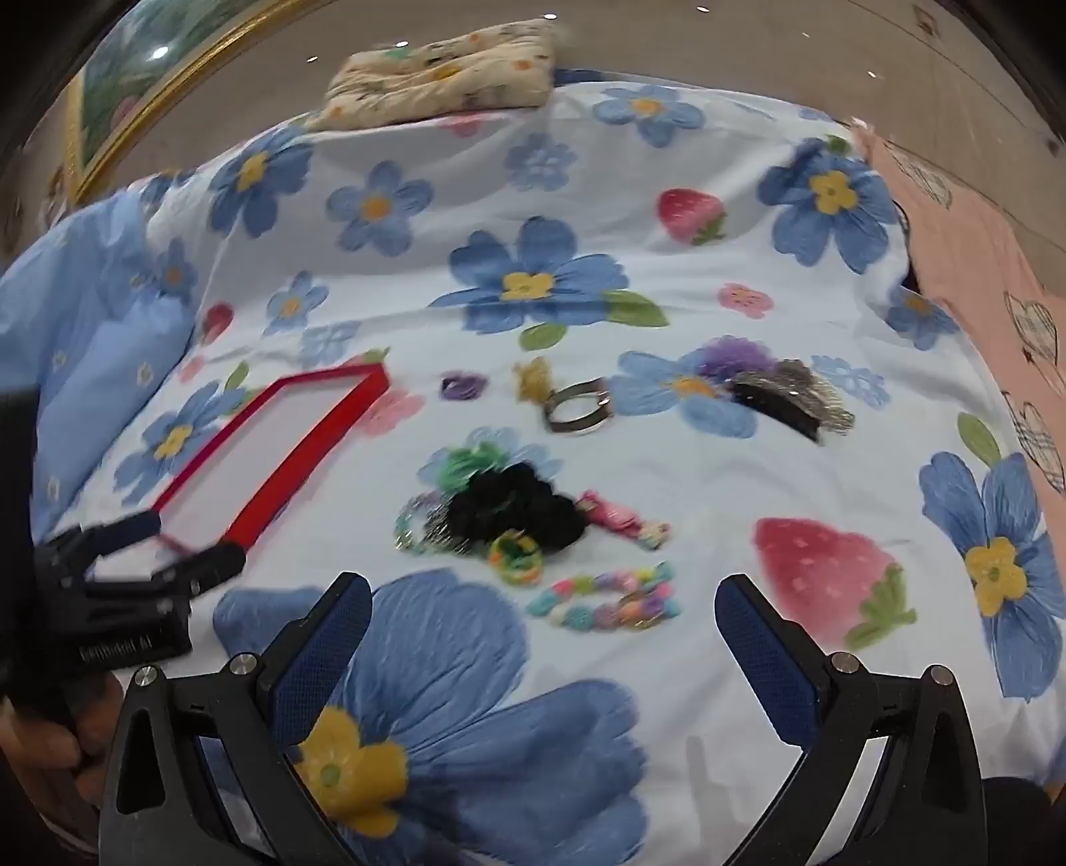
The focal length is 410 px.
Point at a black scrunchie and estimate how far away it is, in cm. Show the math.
Location: (501, 500)
Opposite edges: (453, 495), (584, 515)
Size in pixels = √((584 − 453)² + (515 − 495)²) = 133 px
True size ≈ 8.7 cm
Depth = focal length × true size ÷ size in pixels = 410 × 8.7 ÷ 133 = 26.8 cm
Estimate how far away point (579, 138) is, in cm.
50.1
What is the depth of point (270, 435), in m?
0.414
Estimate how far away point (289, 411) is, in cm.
45.2
